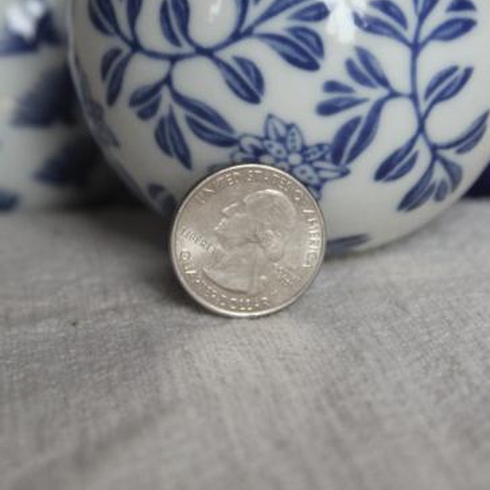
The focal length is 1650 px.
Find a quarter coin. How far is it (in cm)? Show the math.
Location: (248, 240)
Edge pixels: (186, 291), (308, 191)
Size in pixels = √((308 - 186)² + (291 - 191)²) = 158 px
Physical size ≈ 2.4 cm
Distance = focal length · physical size / size in pixels = 1650 · 2.4 / 158 = 25.1 cm
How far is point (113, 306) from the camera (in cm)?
26.0
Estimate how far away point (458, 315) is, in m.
0.250
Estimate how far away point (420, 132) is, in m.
0.262
